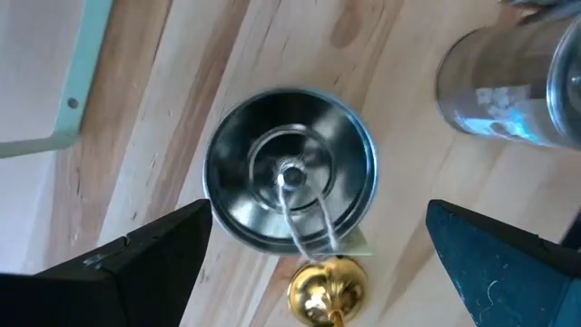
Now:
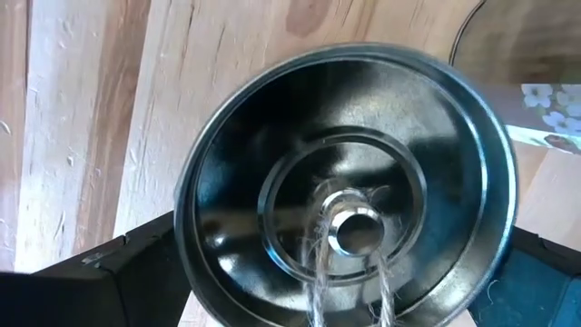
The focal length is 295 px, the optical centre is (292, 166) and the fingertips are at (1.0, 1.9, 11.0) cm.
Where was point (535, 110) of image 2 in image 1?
[483, 106]
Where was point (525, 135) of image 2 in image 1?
[480, 125]
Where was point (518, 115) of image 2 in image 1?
[474, 110]
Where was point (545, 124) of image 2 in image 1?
[489, 115]
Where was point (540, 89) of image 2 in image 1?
[485, 92]
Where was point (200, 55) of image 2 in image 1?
[269, 55]
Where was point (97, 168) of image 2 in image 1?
[187, 120]
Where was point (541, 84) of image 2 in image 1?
[487, 88]
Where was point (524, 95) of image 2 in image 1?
[477, 96]
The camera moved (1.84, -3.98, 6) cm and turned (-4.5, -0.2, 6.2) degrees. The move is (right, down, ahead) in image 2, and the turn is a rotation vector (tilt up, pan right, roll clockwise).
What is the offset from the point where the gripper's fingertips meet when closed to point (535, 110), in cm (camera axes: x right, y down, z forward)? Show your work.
Same point in image 1: (483, 106)
Lens distortion: small
Without the rotation = (483, 106) rotated by (4.5, 0.2, -6.2) degrees = (480, 60)
Disparity in x = 480 − 535 = -55 px
Pixels from centre = 480 − 292 = 188 px
Depth = (focal length × move right − pixels from centre × move ahead) ÷ disparity = (295 × 1.84 − 188 × 6) ÷ (-55) = (542.8 − 1128) ÷ (-55) = -585.2 ÷ (-55) = 10.6 cm
Right of the camera = (x − centre x) × depth ÷ focal length = (535 − 292) × 10.6 ÷ 295 = 8.7 cm
Down from the camera = (y − centre y) × depth ÷ focal length = (110 − 166) × 10.6 ÷ 295 = -2.0 cm
Offset = (right, down, depth) − fingertips = (8.7, -2.0, 10.6) − (1.0, 1.9, 11.0) = (7.7, -3.9, -0.4) cm
Between the fingers? no
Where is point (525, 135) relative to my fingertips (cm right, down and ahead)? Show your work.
Same point in image 1: (480, 125)
Lens distortion: small
Without the rotation = (480, 125) rotated by (4.5, 0.2, -6.2) degrees = (478, 80)
Disparity in y = 80 − 135 = -55 px
Pixels from centre = 80 − 166 = -86 px
Depth = (focal length × move down − pixels from centre × move ahead) ÷ disparity = (295 × (-3.98) − (-86) × 6) ÷ (-55) = (-1174.1 − (-516)) ÷ (-55) = -658.1 ÷ (-55) = 12.0 cm
Right of the camera = (x − centre x) × depth ÷ focal length = (525 − 292) × 12.0 ÷ 295 = 9.5 cm
Down from the camera = (y − centre y) × depth ÷ focal length = (135 − 166) × 12.0 ÷ 295 = -1.3 cm
Offset = (right, down, depth) − fingertips = (9.5, -1.3, 12.0) − (1.0, 1.9, 11.0) = (8.5, -3.2, 1.0) cm
Between the fingers? no
